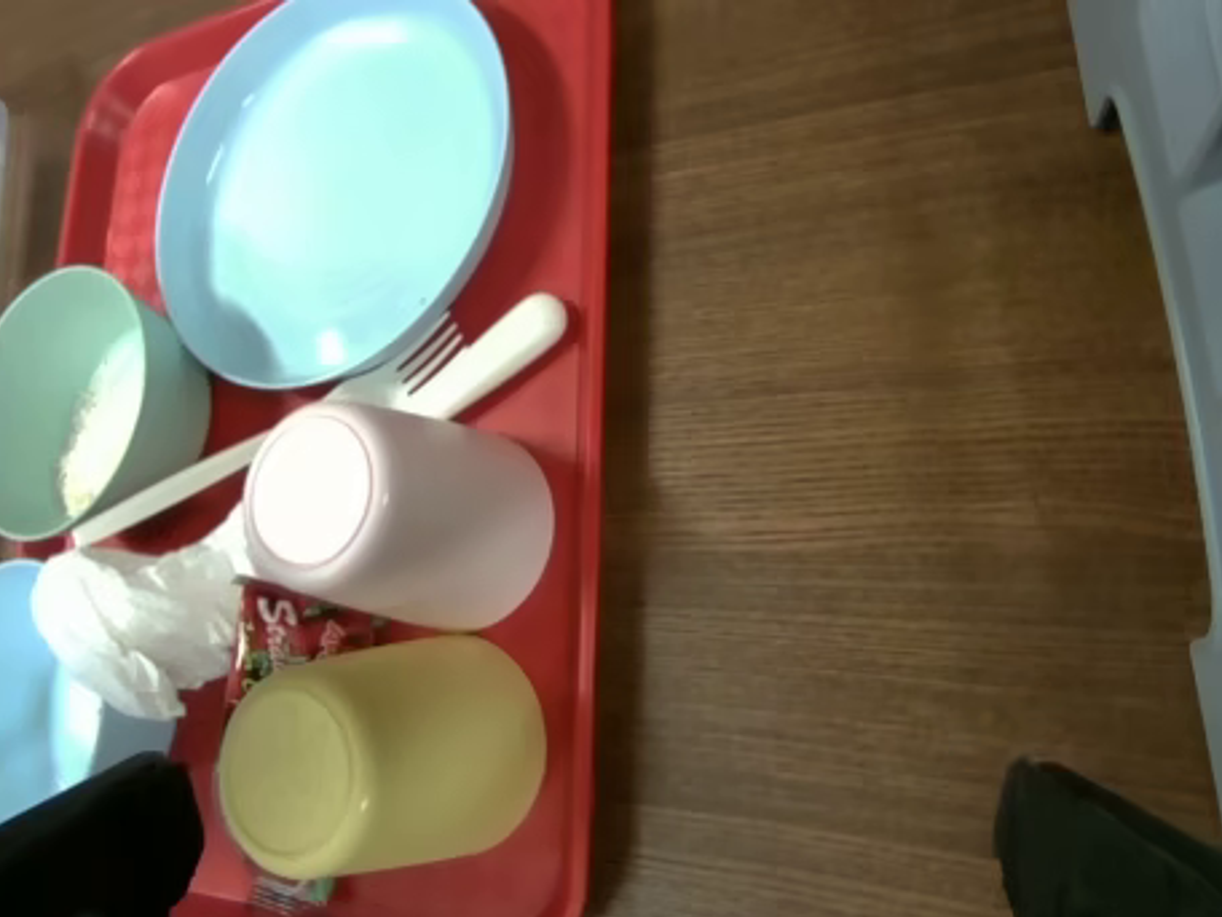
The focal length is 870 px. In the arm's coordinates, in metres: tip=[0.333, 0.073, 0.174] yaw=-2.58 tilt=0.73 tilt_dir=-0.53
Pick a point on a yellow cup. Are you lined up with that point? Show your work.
Yellow cup: at (381, 754)
Where the gripper would land, going straight down: (832, 711)
Error right in the picture ≈ -0.107 m
Error up in the picture ≈ -0.010 m
Picture right, in the arm's axes = (cos(yaw), sin(yaw)) = (cos(-2.58), sin(-2.58)) = (-0.846, -0.533)
Picture up, in the arm's axes = (-sin(yaw), cos(yaw)) = (0.533, -0.846)
Move = error right · picture right + error up · picture up = -0.107 · (-0.846, -0.533) + (-0.010) · (0.533, -0.846) = (0.085, 0.065) m
New position = tip + move = (0.333, 0.073) + (0.085, 0.065) = (0.418, 0.138) m
Distance to move = √(0.085² + 0.065²) = 0.107 m
Lined up (within 0.02 m)? 0.107 ≥ 0.02, so no
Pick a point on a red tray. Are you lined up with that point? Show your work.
Red tray: at (489, 907)
Where the gripper would land, going straight down: (832, 711)
Error right in the picture ≈ -0.117 m
Error up in the picture ≈ -0.068 m
Picture right, in the arm's axes = (cos(yaw), sin(yaw)) = (cos(-2.58), sin(-2.58)) = (-0.846, -0.533)
Picture up, in the arm's axes = (-sin(yaw), cos(yaw)) = (0.533, -0.846)
Move = error right · picture right + error up · picture up = -0.117 · (-0.846, -0.533) + (-0.068) · (0.533, -0.846) = (0.063, 0.120) m
New position = tip + move = (0.333, 0.073) + (0.063, 0.120) = (0.396, 0.193) m
Distance to move = √(0.063² + 0.120²) = 0.136 m
Lined up (within 0.02 m)? 0.136 ≥ 0.02, so no
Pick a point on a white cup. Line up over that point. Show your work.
White cup: at (395, 500)
Where the gripper would land, going straight down: (832, 711)
Error right in the picture ≈ -0.104 m
Error up in the picture ≈ 0.057 m
Picture right, in the arm's axes = (cos(yaw), sin(yaw)) = (cos(-2.58), sin(-2.58)) = (-0.846, -0.533)
Picture up, in the arm's axes = (-sin(yaw), cos(yaw)) = (0.533, -0.846)
Move = error right · picture right + error up · picture up = -0.104 · (-0.846, -0.533) + 0.057 · (0.533, -0.846) = (0.118, 0.007) m
New position = tip + move = (0.333, 0.073) + (0.118, 0.007) = (0.451, 0.080) m
Distance to move = √(0.118² + 0.007²) = 0.118 m
Lined up before the move (within 0.02 m)? 0.118 ≥ 0.02, so no
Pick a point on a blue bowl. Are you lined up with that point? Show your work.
Blue bowl: at (12, 727)
Where the gripper would land, going straight down: (832, 711)
Error right in the picture ≈ -0.357 m
Error up in the picture ≈ -0.017 m
Picture right, in the arm's axes = (cos(yaw), sin(yaw)) = (cos(-2.58), sin(-2.58)) = (-0.846, -0.533)
Picture up, in the arm's axes = (-sin(yaw), cos(yaw)) = (0.533, -0.846)
Move = error right · picture right + error up · picture up = -0.357 · (-0.846, -0.533) + (-0.017) · (0.533, -0.846) = (0.293, 0.205) m
New position = tip + move = (0.333, 0.073) + (0.293, 0.205) = (0.626, 0.278) m
Distance to move = √(0.293² + 0.205²) = 0.358 m
Lined up (within 0.02 m)? 0.358 ≥ 0.02, so no
